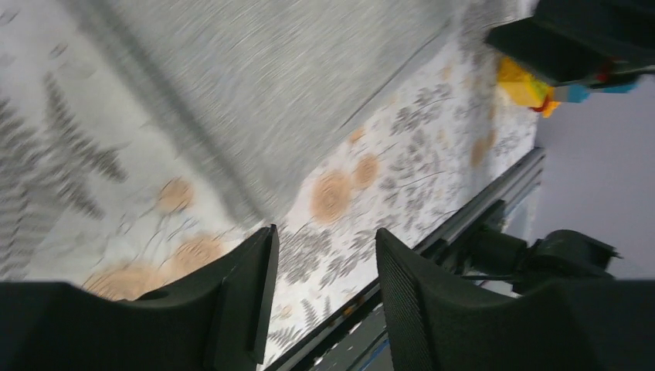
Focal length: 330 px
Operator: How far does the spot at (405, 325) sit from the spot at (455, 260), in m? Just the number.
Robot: 0.380
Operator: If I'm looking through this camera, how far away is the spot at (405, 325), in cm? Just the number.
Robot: 8.7
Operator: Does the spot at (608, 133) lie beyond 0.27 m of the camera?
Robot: yes
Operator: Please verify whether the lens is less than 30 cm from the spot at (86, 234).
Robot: yes
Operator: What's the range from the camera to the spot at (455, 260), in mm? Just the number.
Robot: 433
